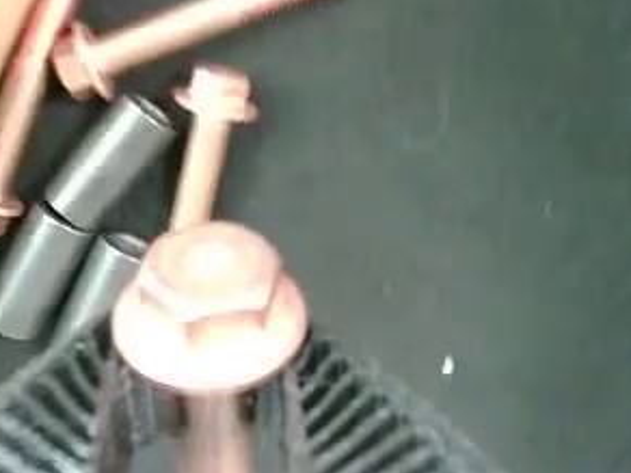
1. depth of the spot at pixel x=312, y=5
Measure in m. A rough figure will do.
0.27 meters
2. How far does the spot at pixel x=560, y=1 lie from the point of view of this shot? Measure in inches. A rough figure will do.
10 inches
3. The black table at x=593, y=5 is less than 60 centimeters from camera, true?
Yes
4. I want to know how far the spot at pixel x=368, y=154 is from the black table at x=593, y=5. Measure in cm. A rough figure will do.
7 centimeters
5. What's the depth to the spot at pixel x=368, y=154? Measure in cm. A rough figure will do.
27 centimeters
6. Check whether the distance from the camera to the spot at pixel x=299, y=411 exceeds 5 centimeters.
Yes
